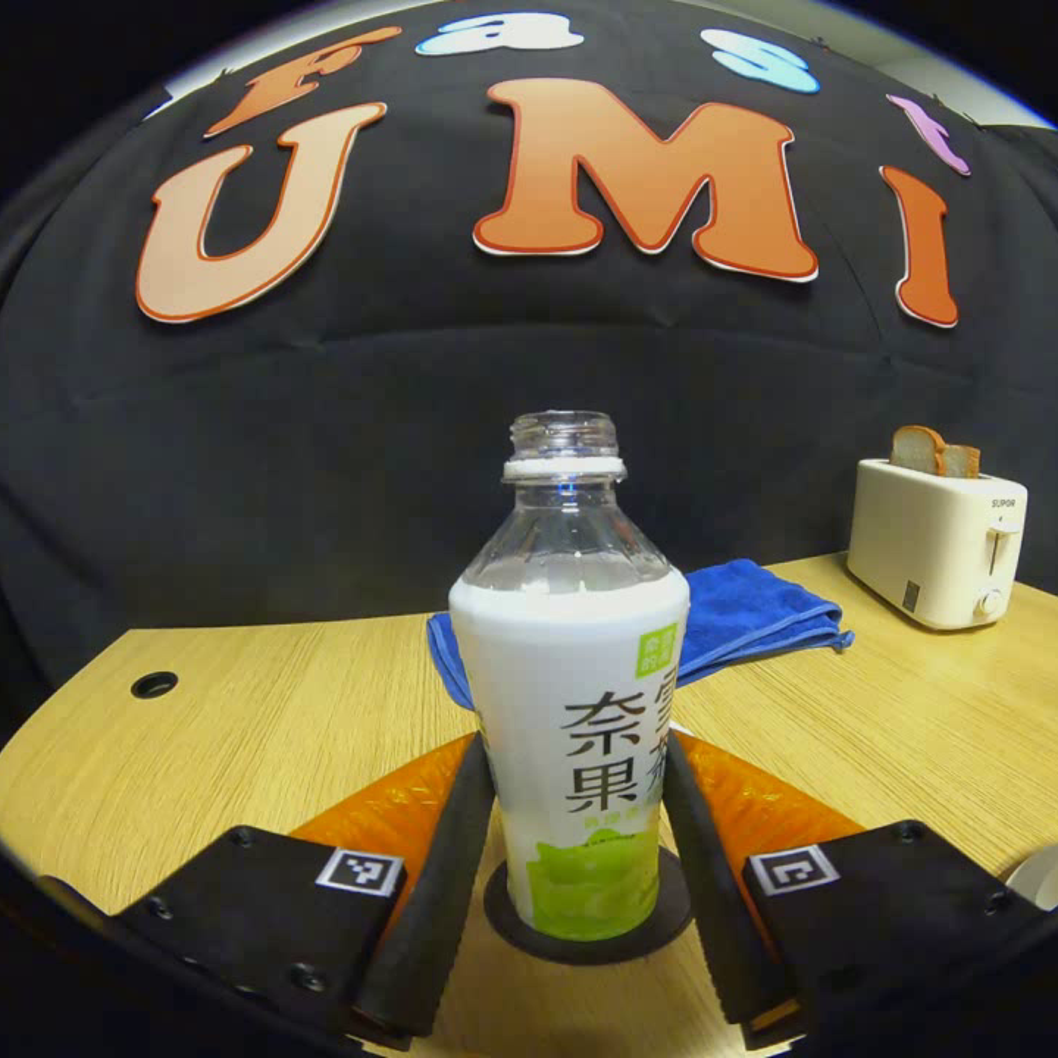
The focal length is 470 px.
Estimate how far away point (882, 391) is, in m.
0.481
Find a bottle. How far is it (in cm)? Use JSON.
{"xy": [573, 706], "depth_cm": 9.1}
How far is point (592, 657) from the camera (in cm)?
8.8
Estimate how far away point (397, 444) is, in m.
0.403
